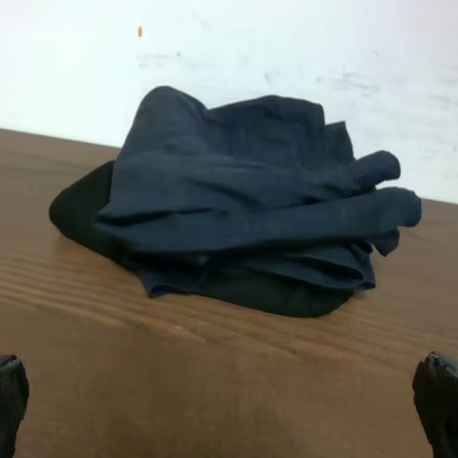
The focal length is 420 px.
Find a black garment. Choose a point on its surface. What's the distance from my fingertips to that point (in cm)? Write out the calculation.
Where the fingertips would meet: at (219, 376), depth ≈ 9.5 cm
Black garment: at (247, 196), depth ≈ 31.7 cm
Forward = object depth - fingertip depth = 31.7 - 9.5 = 22.2 cm
Right of the fingertips ≈ 1.9 cm
Down from the fingertips ≈ -5.9 cm
Total distance = √(forward² + right² + down²) = √(22.2² + 1.9² + (-5.9)²) = 23.0 cm
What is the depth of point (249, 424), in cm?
26.9
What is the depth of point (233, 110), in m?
0.484
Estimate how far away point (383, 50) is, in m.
0.522
